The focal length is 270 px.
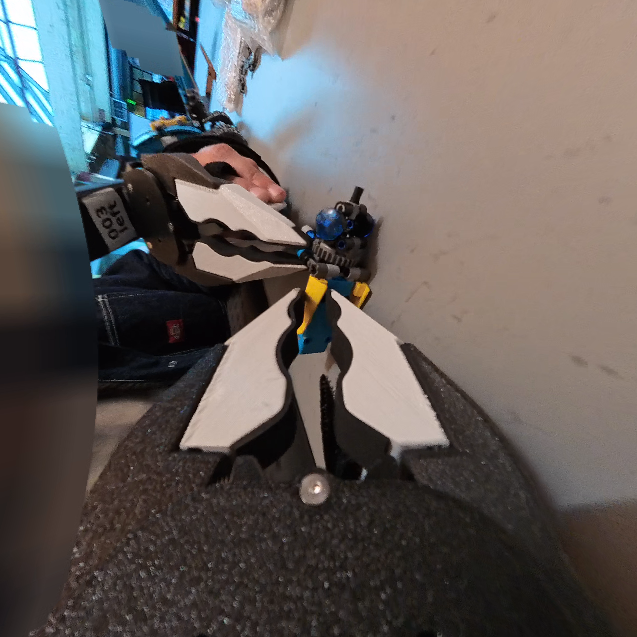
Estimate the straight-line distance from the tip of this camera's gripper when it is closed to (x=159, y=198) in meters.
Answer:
0.134

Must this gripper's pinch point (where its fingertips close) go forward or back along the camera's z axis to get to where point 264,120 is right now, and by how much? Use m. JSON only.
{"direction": "forward", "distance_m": 0.208}

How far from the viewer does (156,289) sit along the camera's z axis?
16.50 inches

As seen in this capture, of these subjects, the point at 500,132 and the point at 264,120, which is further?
the point at 264,120

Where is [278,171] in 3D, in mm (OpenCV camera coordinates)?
(-45, -168, 305)

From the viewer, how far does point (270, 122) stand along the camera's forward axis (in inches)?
13.37

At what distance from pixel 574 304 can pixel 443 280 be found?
47mm

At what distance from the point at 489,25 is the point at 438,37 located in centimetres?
2.9

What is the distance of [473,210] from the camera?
0.362 ft

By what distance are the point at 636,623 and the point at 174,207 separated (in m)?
0.272

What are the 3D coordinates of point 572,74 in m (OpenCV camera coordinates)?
(0.080, -0.077, 0.085)

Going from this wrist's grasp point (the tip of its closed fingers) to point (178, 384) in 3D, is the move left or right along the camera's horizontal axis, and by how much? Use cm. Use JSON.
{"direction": "left", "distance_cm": 4.1}

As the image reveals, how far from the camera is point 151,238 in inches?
8.56

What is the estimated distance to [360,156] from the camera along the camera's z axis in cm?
17.7

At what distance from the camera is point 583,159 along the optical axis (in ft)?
0.267

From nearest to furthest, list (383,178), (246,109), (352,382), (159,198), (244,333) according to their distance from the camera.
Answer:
(352,382) → (244,333) → (383,178) → (159,198) → (246,109)

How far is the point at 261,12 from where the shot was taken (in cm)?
28.6

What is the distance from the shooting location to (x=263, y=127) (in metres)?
0.364

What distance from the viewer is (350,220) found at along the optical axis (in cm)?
14.3

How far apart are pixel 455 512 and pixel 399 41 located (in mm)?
217

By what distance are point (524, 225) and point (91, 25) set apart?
24.419 ft

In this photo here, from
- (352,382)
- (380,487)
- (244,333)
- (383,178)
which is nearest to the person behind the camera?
(380,487)

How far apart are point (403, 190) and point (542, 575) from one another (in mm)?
150

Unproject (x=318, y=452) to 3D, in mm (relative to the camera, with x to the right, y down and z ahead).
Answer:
(0, 104, 207)

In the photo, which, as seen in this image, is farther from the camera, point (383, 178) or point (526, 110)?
point (383, 178)

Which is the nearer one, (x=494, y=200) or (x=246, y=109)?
(x=494, y=200)

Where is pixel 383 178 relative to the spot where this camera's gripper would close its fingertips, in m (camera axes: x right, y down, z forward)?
(0.039, -0.067, 0.006)
